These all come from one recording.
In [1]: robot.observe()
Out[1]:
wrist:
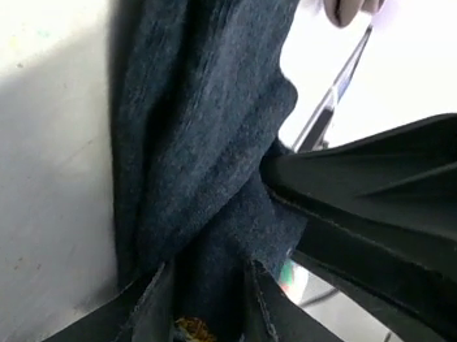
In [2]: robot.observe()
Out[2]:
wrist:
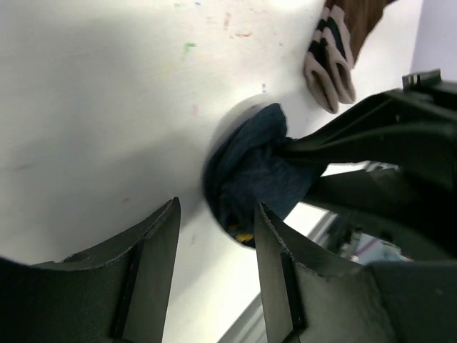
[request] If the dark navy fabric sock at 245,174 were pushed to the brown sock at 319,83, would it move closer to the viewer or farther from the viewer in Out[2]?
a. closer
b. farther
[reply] b
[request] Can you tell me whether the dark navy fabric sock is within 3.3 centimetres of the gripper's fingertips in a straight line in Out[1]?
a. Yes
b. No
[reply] b
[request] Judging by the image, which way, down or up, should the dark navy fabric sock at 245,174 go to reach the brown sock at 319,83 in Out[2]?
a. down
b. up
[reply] b
